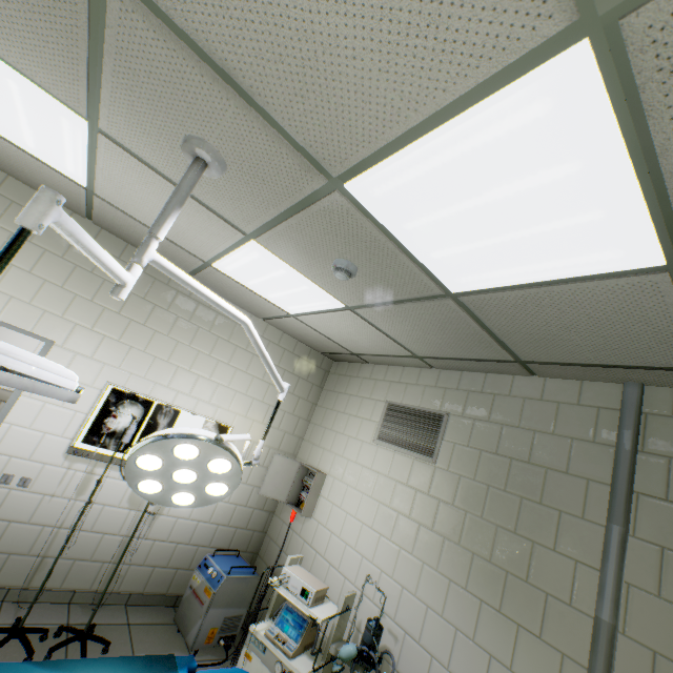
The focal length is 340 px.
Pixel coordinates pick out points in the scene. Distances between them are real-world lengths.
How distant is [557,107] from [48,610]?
4.85 metres

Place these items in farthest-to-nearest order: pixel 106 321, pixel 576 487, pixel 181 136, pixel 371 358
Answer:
pixel 371 358
pixel 106 321
pixel 576 487
pixel 181 136

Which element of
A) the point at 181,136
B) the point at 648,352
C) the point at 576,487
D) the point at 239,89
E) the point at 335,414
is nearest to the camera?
the point at 239,89

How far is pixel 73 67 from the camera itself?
4.89 feet

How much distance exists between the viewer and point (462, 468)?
113 inches

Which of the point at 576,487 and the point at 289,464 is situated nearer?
the point at 576,487

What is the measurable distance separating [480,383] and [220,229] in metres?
2.57

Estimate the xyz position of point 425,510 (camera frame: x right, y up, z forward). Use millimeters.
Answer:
(777, -1522, 2943)

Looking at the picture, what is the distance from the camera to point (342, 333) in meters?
3.63

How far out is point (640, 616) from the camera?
181cm

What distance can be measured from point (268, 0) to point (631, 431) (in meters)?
2.86

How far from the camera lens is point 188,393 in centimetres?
380

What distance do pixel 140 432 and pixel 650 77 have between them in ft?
13.5

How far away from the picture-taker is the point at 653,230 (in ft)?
3.91

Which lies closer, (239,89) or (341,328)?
(239,89)

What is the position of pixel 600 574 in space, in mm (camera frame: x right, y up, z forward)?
(1535, -1382, 1953)

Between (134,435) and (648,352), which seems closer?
(648,352)

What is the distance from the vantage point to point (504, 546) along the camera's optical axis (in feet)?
7.88

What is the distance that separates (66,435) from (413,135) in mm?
3795

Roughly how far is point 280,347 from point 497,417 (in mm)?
2737

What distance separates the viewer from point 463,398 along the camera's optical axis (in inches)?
125

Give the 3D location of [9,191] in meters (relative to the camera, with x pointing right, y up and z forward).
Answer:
(-2.86, 1.26, 2.94)

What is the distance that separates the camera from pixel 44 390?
1.18m
